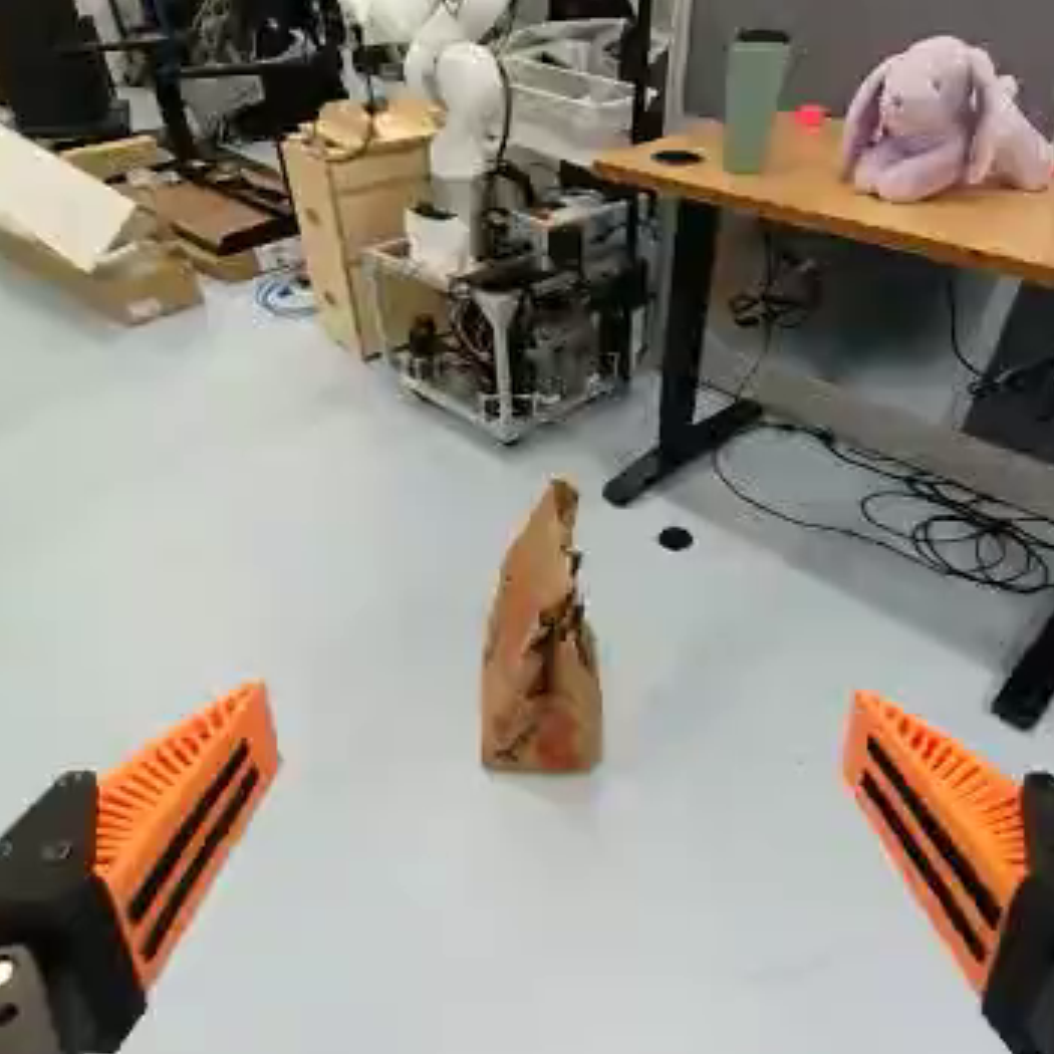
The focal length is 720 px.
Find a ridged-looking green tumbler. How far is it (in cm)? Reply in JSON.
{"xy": [754, 100], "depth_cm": 109.3}
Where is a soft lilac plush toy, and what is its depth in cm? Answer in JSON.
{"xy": [941, 124], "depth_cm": 97.2}
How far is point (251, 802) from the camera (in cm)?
16.8
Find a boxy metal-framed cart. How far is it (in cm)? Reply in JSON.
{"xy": [498, 341], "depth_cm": 155.0}
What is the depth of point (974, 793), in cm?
13.6
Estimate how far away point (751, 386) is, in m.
1.936
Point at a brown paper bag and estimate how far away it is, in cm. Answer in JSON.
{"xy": [543, 654], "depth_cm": 97.2}
